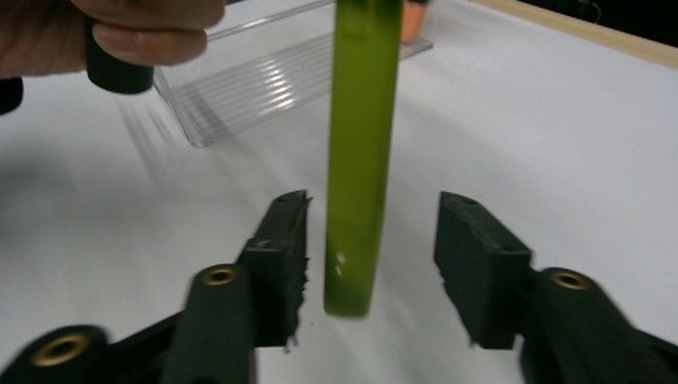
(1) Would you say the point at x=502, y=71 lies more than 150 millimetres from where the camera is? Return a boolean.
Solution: true
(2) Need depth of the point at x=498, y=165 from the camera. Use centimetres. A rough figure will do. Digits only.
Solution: 23
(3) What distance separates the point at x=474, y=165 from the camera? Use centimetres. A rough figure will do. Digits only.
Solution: 23
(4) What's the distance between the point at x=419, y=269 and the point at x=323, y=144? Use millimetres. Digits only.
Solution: 116
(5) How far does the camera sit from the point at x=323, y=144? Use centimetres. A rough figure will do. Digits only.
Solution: 25
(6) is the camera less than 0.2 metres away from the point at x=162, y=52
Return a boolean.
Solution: true
